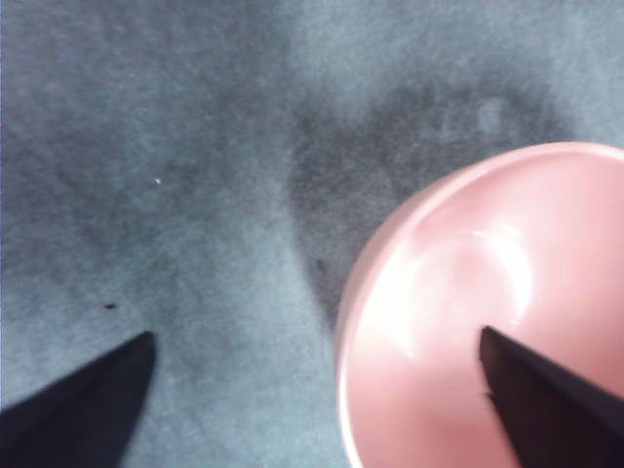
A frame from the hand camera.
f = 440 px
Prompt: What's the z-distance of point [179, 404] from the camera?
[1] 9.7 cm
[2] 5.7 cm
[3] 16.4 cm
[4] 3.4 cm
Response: [3] 16.4 cm

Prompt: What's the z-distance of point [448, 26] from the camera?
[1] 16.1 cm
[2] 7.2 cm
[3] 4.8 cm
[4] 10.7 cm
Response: [1] 16.1 cm

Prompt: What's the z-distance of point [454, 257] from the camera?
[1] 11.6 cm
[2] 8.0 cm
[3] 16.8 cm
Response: [3] 16.8 cm

